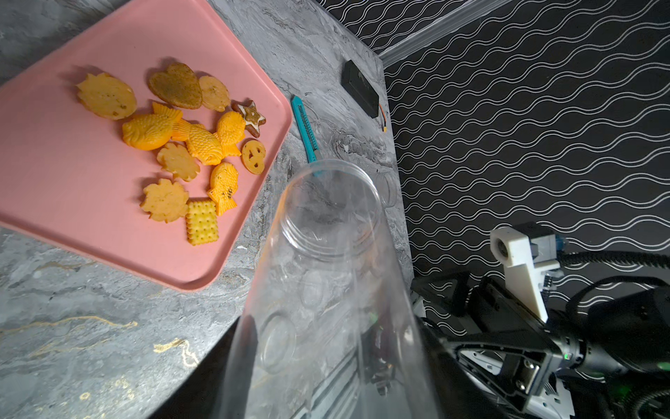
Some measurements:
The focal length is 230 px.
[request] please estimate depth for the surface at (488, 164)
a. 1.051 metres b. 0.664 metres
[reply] b
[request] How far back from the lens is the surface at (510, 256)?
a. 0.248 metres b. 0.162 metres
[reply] a
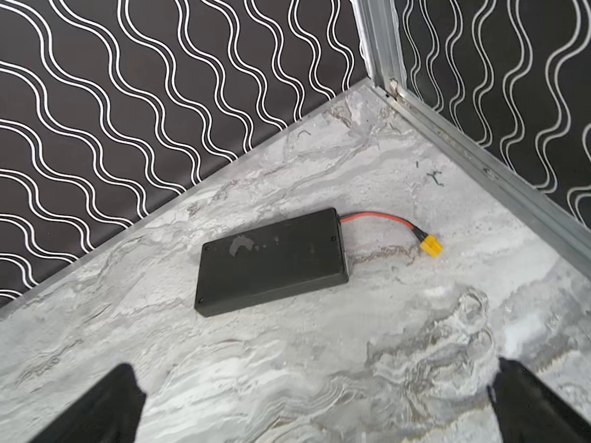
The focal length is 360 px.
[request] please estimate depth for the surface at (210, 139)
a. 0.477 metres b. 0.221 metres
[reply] a
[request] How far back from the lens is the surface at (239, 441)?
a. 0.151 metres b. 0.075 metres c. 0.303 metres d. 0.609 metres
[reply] c
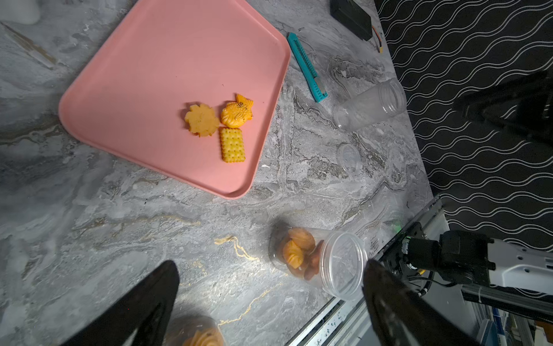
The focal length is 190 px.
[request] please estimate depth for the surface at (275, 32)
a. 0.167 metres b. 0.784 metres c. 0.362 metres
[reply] c
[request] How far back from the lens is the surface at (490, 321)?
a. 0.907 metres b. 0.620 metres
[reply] b
